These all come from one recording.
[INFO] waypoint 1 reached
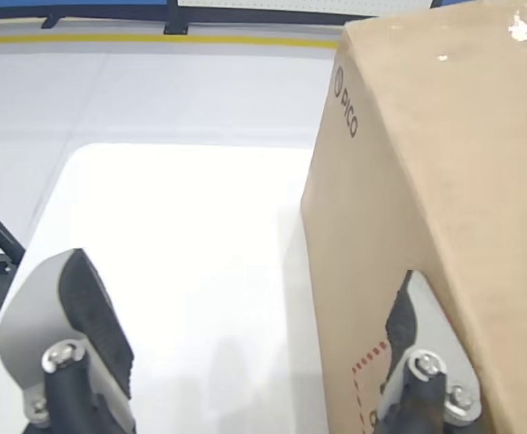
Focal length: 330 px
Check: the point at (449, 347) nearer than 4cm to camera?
Nope

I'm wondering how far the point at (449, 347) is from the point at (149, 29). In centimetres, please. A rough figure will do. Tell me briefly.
Estimated: 234cm.

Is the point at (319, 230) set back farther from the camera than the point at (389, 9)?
Nope

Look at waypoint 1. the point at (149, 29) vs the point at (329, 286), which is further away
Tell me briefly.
It would be the point at (149, 29).

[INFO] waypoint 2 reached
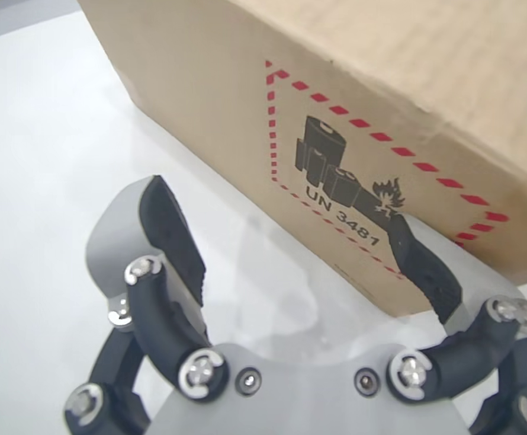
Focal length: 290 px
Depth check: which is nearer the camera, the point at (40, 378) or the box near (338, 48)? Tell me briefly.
The box near (338, 48), it seems.

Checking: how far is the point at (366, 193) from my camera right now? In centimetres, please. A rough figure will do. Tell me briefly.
It's about 11cm away.

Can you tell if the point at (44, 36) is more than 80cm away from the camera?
Nope

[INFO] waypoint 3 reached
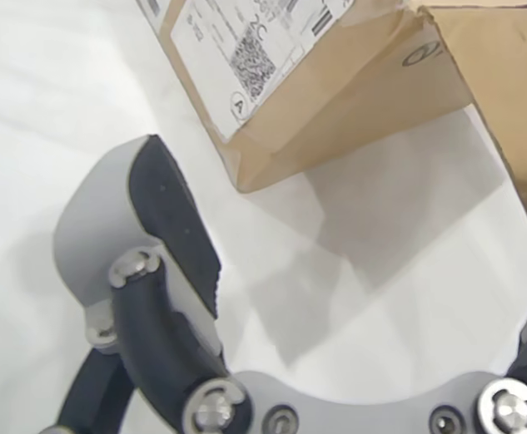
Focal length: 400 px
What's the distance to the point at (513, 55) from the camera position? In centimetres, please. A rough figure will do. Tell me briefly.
13cm from the camera.

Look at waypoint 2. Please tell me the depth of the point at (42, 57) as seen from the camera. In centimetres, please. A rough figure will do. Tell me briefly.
32cm, roughly.

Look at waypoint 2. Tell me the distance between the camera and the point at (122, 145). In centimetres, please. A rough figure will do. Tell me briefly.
Around 27cm.

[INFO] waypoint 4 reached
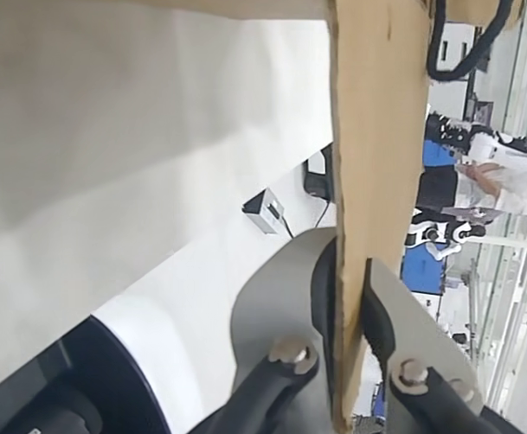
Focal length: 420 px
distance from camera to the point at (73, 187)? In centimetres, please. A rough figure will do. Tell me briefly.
That's 24cm.

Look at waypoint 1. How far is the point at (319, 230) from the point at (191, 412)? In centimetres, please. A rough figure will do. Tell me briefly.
That's roughly 16cm.

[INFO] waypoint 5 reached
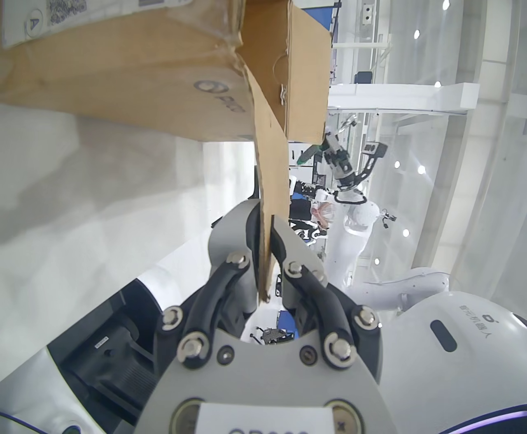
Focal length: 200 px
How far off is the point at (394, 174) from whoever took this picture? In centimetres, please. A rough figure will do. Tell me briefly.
I'd say 614cm.

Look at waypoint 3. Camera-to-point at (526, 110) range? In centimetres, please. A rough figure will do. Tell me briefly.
Estimated at 13cm.

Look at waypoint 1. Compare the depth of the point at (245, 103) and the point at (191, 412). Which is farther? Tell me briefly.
The point at (245, 103), it's more distant.

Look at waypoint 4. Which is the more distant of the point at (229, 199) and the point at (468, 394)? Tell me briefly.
The point at (229, 199) is deeper.

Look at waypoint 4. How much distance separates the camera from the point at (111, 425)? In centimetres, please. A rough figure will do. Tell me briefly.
Close to 73cm.

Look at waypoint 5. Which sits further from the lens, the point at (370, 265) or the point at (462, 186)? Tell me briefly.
The point at (370, 265) is further.

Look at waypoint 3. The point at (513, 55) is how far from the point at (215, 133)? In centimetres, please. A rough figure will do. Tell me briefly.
About 17cm.

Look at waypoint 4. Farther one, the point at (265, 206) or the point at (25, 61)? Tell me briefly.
The more distant is the point at (265, 206).

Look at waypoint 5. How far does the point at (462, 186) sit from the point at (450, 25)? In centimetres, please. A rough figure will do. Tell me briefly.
About 349cm apart.

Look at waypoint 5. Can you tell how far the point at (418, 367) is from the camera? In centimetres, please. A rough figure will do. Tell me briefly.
Depth: 32cm.

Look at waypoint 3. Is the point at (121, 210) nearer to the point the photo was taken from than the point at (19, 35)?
Yep

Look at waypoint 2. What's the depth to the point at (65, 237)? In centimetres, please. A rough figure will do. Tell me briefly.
Roughly 24cm.

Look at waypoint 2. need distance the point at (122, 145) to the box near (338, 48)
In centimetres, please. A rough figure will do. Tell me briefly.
~25cm

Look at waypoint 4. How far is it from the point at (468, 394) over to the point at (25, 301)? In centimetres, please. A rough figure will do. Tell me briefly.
Close to 21cm.

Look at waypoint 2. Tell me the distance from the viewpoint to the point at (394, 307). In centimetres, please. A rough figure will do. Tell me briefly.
Maybe 18cm.

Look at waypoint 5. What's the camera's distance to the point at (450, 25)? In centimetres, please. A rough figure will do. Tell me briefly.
355cm from the camera.

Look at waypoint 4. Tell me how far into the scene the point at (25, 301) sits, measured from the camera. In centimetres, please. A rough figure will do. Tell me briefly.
I'd say 22cm.

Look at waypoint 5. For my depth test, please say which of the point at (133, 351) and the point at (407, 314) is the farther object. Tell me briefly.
The more distant is the point at (133, 351).

